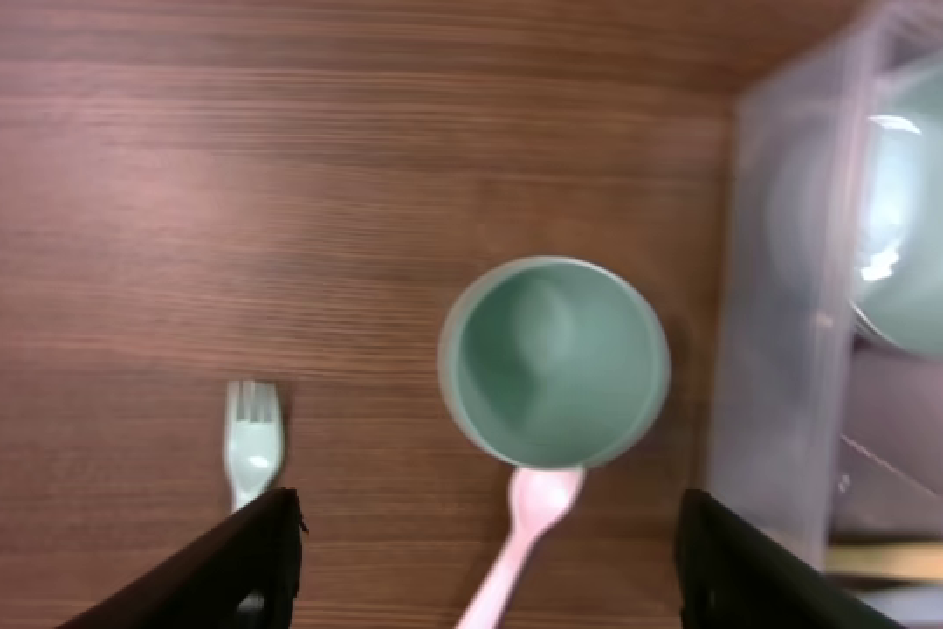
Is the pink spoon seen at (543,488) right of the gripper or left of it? Right.
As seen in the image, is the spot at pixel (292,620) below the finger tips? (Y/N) Y.
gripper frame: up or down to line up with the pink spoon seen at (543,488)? Down.
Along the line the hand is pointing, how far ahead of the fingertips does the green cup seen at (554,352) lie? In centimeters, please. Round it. Approx. 17 cm.
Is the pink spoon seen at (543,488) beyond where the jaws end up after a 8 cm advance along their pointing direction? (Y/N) Y.
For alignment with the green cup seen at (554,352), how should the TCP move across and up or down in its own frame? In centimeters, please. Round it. Right: 3 cm, then down: 6 cm.
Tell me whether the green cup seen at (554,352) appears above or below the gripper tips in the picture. Above.
